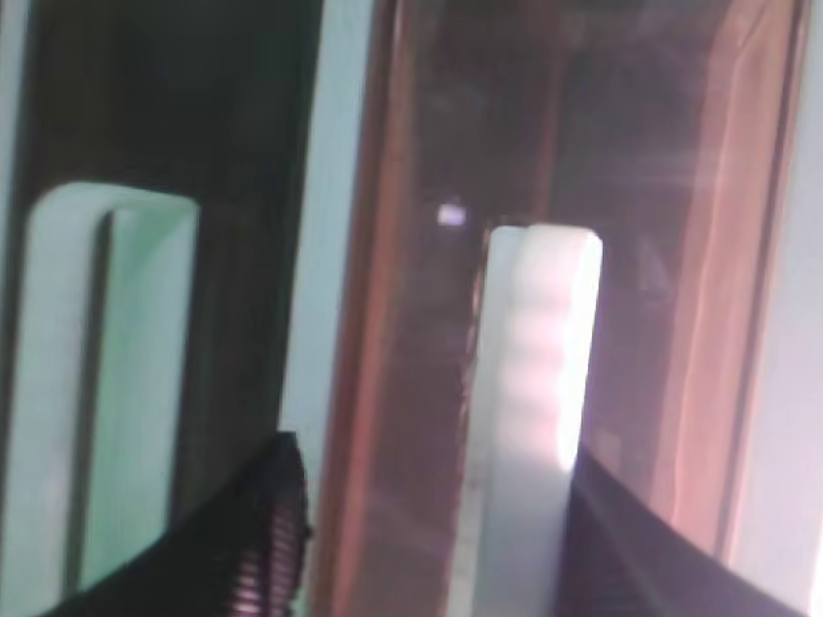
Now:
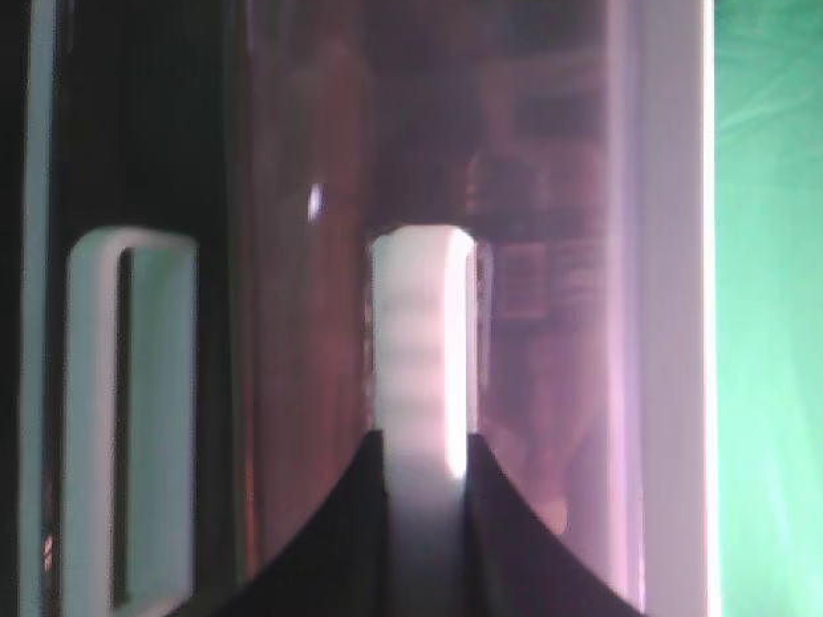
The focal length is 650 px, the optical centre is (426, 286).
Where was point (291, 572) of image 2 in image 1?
on the gripper
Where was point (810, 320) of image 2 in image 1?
out of view
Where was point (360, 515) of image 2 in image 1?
on the gripper
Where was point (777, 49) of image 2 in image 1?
out of view
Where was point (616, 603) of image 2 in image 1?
on the gripper
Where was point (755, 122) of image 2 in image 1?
out of view
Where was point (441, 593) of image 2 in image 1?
moved
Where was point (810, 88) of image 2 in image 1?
out of view
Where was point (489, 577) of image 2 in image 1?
on the gripper
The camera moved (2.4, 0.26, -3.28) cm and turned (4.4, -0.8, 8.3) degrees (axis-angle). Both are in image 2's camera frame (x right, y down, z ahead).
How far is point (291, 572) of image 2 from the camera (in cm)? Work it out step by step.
Match in image 1: it moves with the camera, so can't triangulate
Depth by eye: about 7.3 cm
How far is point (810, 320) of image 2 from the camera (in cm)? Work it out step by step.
Match in image 1: out of view, so can't triangulate
Depth by eye: about 30.4 cm
